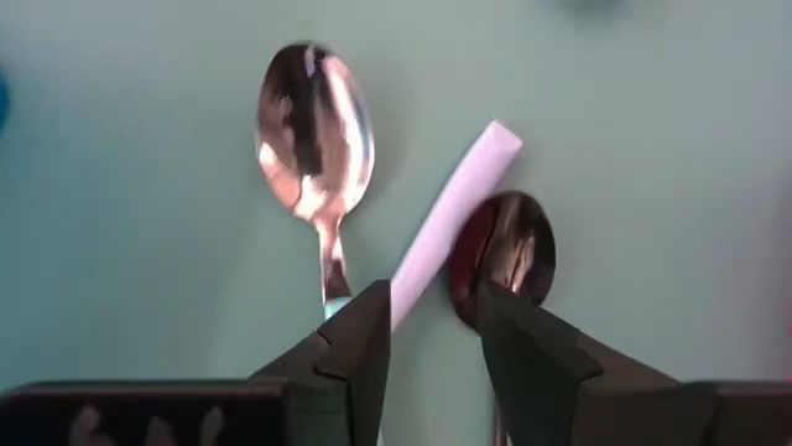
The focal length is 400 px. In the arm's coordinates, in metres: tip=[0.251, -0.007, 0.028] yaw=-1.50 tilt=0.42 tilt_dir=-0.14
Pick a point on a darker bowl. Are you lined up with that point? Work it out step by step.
Darker bowl: pixel (501, 253)
Going straight down, the gripper lands at: (420, 287)
Offset right in the picture ~ 0.026 m
Offset up in the picture ~ 0.012 m
Picture right, in the arm's axes = (cos(yaw), sin(yaw)) = (cos(-1.50), sin(-1.50)) = (0.071, -0.997)
Picture up, in the arm's axes = (-sin(yaw), cos(yaw)) = (0.997, 0.071)
Move = offset right * picture right + offset up * picture up = 0.026 * (0.071, -0.997) + 0.012 * (0.997, 0.071) = (0.014, -0.025) m
New position = tip + move = (0.251, -0.007) + (0.014, -0.025) = (0.265, -0.032) m
Distance to move = sqrt(0.014**2 + (-0.025)**2) = 0.029 m
Lined up (within 0.02 m)? 0.029 >= 0.02, so no
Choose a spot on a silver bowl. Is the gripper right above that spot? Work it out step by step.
Silver bowl: pixel (316, 124)
Going straight down, the gripper lands at: (420, 287)
Offset right in the picture ~ -0.036 m
Offset up in the picture ~ 0.055 m
Picture right, in the arm's axes = (cos(yaw), sin(yaw)) = (cos(-1.50), sin(-1.50)) = (0.071, -0.997)
Picture up, in the arm's axes = (-sin(yaw), cos(yaw)) = (0.997, 0.071)
Move = offset right * picture right + offset up * picture up = -0.036 * (0.071, -0.997) + 0.055 * (0.997, 0.071) = (0.052, 0.040) m
New position = tip + move = (0.251, -0.007) + (0.052, 0.040) = (0.303, 0.033) m
Distance to move = sqrt(0.052**2 + 0.040**2) = 0.066 m
Lined up (within 0.02 m)? 0.066 >= 0.02, so no
